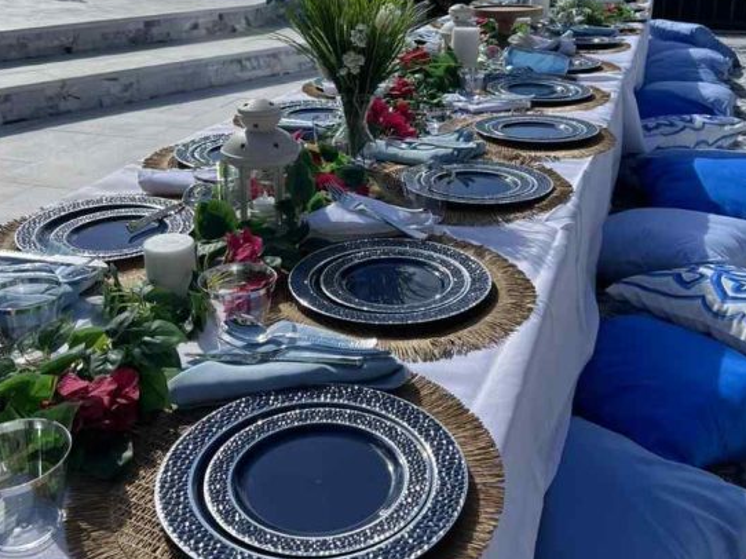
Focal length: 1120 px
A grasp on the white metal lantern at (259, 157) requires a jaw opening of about 0.1 m.
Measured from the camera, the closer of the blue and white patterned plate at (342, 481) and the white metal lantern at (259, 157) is the blue and white patterned plate.
